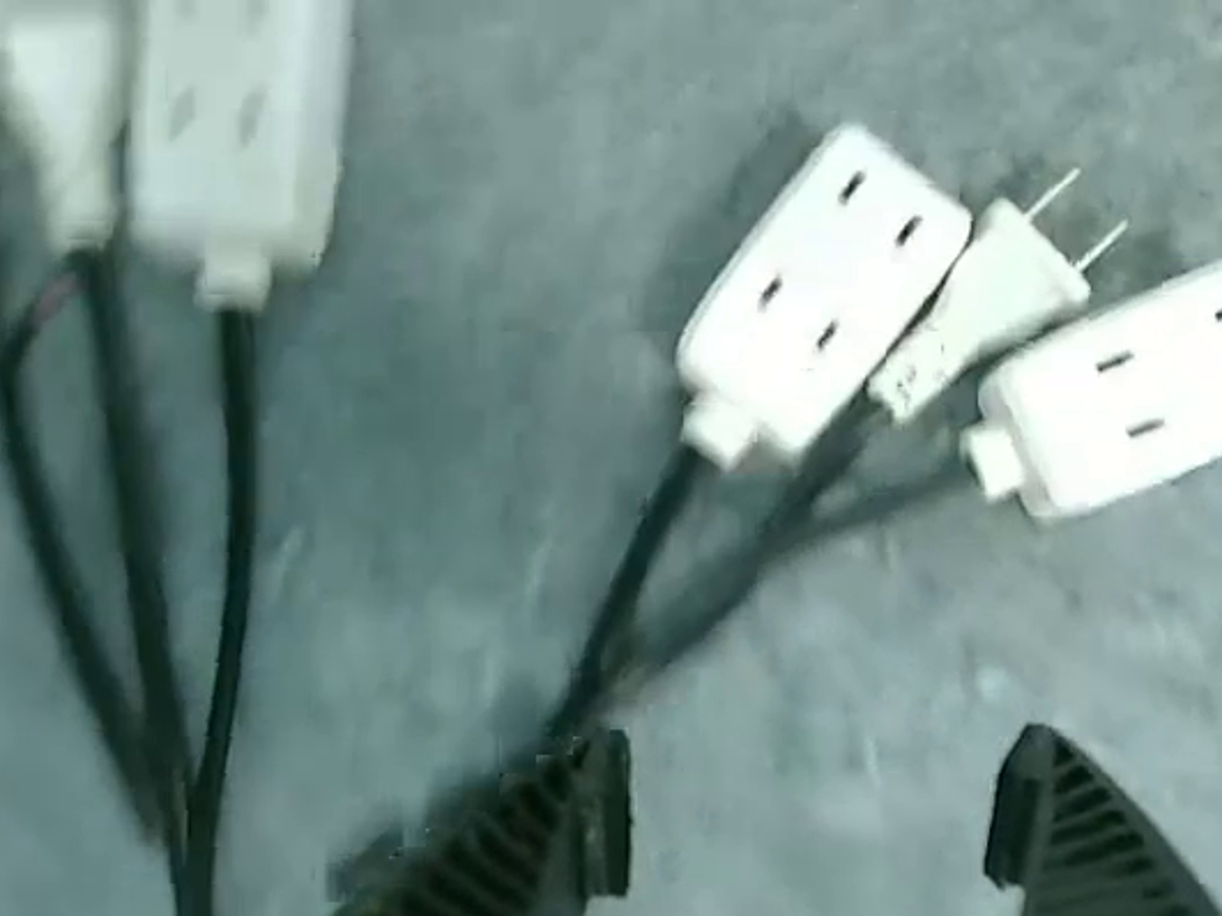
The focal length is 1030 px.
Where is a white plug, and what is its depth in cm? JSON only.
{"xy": [1186, 373], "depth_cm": 18.6}
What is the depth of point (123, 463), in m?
0.189
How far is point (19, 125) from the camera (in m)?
0.192
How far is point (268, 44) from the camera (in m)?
0.183
